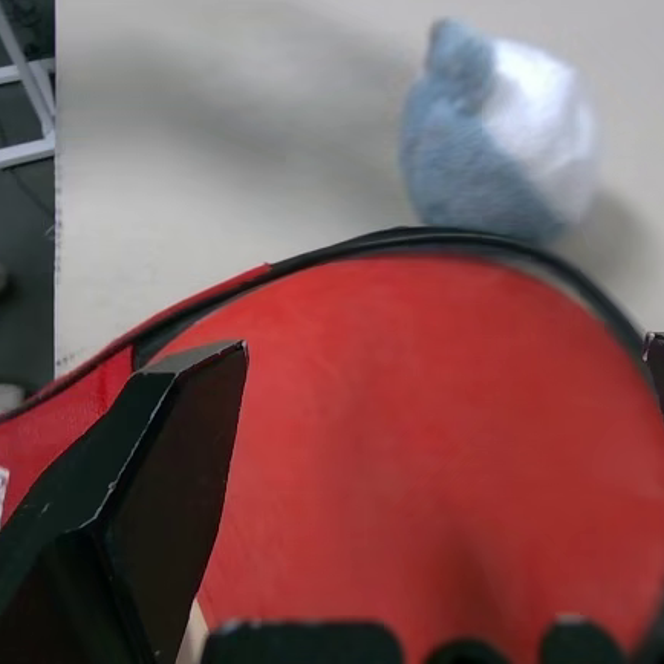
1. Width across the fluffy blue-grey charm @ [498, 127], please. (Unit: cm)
about 7.1 cm
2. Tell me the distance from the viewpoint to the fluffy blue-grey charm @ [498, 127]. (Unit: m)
about 0.206 m
